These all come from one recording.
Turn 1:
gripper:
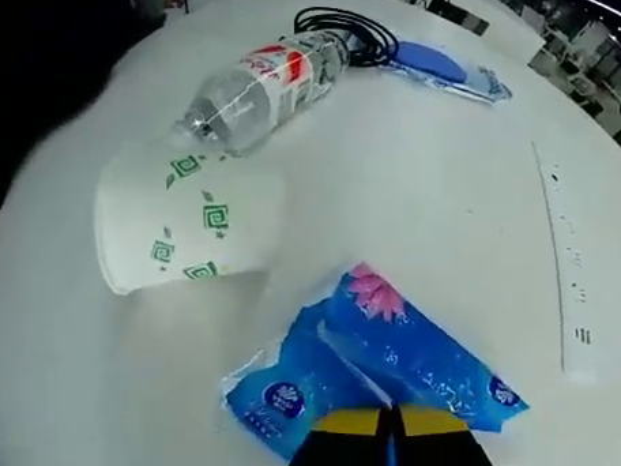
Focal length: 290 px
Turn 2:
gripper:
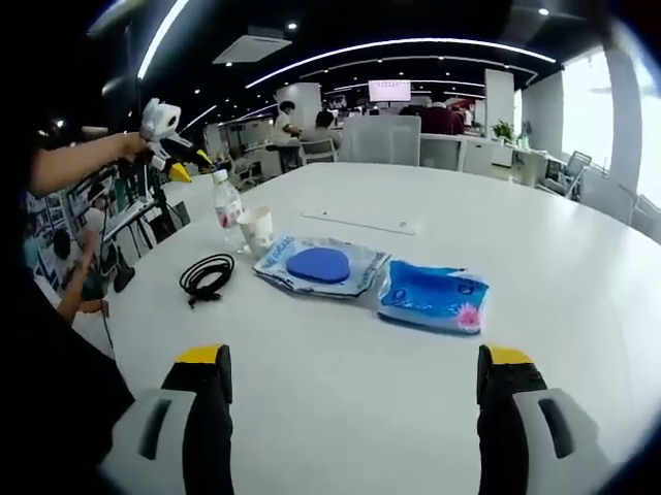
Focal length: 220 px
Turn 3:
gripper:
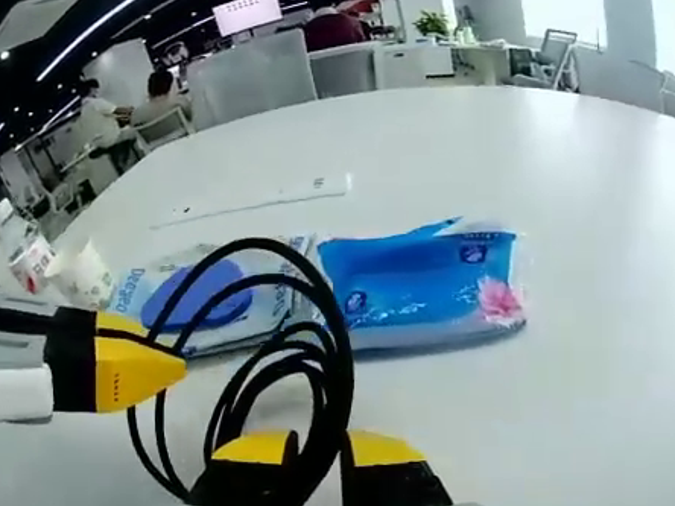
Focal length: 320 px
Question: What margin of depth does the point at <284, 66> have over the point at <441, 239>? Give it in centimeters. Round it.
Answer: My estimate is 73 cm.

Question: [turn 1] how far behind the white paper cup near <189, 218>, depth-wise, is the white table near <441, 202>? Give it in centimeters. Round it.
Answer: Estimated 10 cm.

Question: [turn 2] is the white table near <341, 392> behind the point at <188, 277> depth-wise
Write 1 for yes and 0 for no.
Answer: 0

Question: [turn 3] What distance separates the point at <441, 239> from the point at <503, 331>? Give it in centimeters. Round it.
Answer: I'd say 8 cm.

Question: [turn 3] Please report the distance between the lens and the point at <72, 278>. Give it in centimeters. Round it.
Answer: Around 24 cm.

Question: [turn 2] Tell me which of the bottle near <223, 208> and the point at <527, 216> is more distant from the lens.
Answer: That would be the point at <527, 216>.

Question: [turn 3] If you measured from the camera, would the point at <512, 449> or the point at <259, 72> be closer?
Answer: That's the point at <512, 449>.

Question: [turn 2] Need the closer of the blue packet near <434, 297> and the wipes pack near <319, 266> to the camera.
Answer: The blue packet is nearer.

